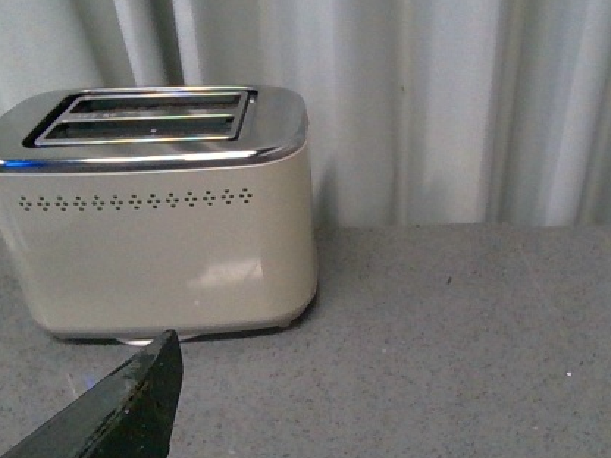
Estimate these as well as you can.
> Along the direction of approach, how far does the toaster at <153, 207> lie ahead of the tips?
Approximately 0.301 m.
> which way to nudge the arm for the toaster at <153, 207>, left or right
Left, as far as I can tell.
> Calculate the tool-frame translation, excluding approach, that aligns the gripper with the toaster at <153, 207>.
It's 0.164 m left and 0.142 m down in the gripper's frame.
